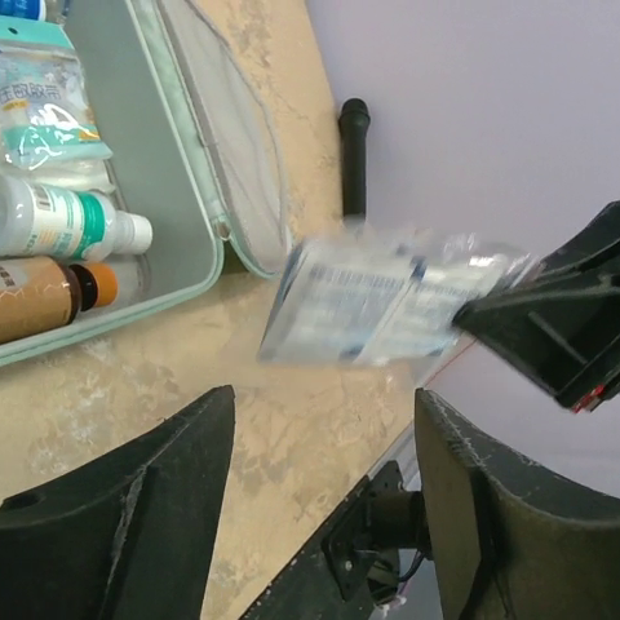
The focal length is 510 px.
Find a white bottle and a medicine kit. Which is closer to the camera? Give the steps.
White bottle: at (22, 218), depth ~ 27.1 cm
Medicine kit: at (128, 149), depth ~ 36.1 cm
Depths: 27.1 < 36.1
Closer to the camera: white bottle
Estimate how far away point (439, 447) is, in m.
0.110
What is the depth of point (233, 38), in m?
0.587
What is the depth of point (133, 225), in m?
0.342
